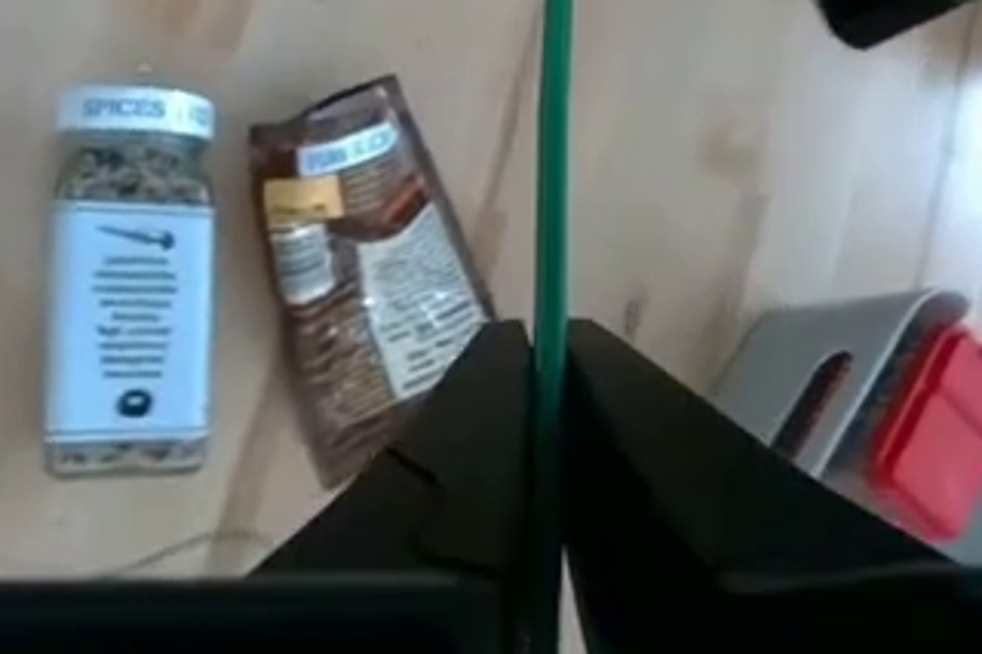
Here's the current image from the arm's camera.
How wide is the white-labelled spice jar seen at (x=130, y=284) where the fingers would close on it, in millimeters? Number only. 42
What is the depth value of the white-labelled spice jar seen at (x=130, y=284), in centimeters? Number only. 27
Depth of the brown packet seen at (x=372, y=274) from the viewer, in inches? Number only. 13
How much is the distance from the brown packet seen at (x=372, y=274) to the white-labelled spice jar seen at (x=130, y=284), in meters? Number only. 0.08
